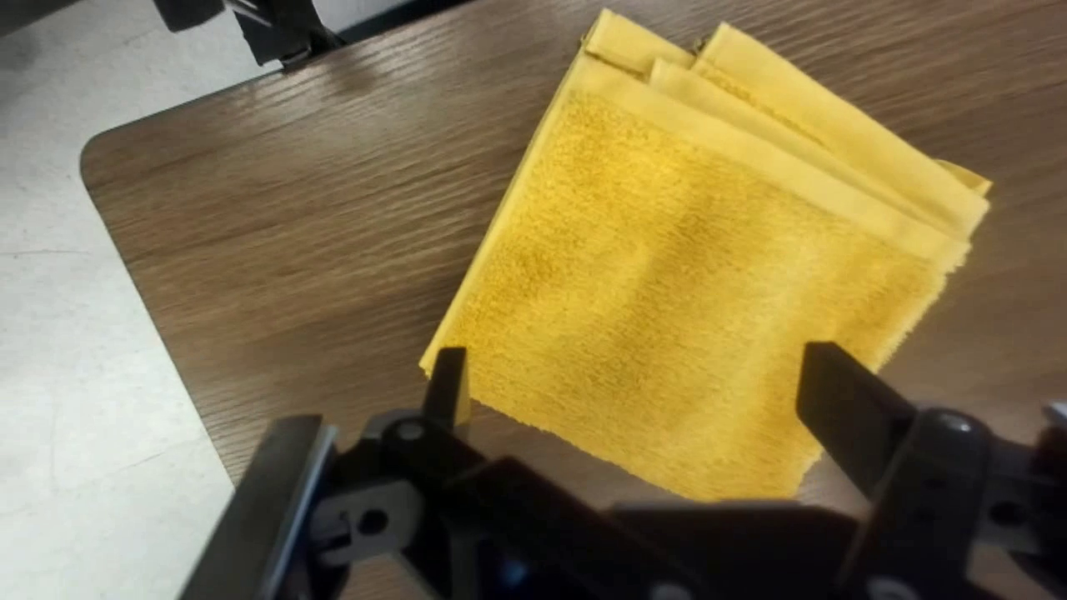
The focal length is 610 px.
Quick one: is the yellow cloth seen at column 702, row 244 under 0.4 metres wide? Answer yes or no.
yes
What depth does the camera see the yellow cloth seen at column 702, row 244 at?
Somewhere near 27.2 centimetres.
